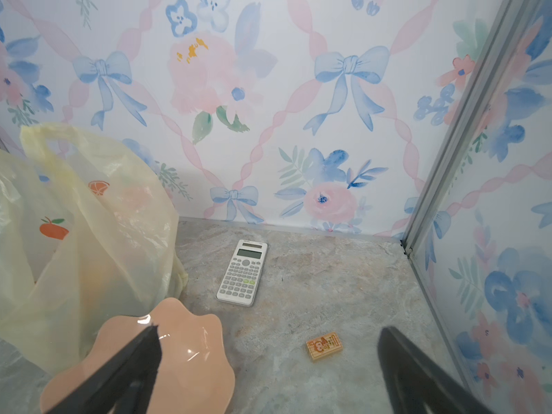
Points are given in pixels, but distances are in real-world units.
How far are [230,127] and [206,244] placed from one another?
0.290 meters

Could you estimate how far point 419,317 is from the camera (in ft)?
1.562

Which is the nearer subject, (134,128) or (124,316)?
(124,316)

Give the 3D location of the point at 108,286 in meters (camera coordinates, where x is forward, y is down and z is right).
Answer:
(0.385, 0.125, -0.283)

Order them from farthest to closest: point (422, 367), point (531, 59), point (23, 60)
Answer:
point (23, 60), point (531, 59), point (422, 367)

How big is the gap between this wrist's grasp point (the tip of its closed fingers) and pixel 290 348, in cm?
38.0

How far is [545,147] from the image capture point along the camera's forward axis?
346 mm

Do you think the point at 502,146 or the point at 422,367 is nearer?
the point at 422,367

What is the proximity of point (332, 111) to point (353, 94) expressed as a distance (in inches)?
2.11

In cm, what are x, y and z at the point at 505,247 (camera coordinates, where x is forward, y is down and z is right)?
(39.5, 6.3, 38.1)

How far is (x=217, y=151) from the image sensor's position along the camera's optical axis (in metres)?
0.608

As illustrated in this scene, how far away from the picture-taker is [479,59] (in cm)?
44.4

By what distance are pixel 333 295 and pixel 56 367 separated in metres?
0.478

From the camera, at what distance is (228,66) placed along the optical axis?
0.502 m

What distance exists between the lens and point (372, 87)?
19.40 inches

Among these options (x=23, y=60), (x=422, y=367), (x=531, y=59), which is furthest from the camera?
(x=23, y=60)

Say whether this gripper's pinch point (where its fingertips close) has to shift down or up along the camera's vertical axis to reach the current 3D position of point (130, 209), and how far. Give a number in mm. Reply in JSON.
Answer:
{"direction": "up", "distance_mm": 47}

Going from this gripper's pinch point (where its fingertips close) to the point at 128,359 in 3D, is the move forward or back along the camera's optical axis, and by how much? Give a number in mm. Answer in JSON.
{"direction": "back", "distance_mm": 21}

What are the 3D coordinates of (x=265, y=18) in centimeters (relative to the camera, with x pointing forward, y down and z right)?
(45.1, -34.4, -2.1)

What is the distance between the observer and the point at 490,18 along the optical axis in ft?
1.360

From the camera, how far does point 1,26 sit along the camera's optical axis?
0.499 metres

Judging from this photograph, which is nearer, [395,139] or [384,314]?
[384,314]

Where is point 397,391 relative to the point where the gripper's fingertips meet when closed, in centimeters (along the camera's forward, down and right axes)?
(-1.1, 1.1, 4.7)

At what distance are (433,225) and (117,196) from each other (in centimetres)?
69.5

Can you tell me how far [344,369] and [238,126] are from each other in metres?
0.521

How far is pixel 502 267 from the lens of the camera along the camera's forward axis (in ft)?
1.304

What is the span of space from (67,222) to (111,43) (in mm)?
389
